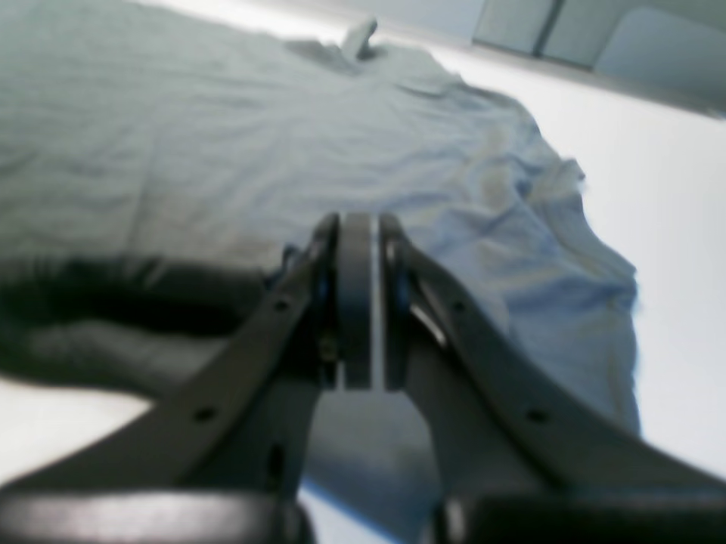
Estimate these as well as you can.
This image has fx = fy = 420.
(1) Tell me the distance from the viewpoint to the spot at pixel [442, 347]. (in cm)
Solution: That's 7.7 cm.
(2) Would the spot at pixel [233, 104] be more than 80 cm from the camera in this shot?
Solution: No.
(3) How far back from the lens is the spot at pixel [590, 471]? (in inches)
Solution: Close to 1.9 in.
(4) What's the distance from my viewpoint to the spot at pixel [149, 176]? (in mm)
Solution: Approximately 248 mm.
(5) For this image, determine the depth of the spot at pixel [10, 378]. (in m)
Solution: That's 0.153 m.
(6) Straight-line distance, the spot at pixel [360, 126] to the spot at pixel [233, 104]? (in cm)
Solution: Roughly 10.5 cm in a straight line.
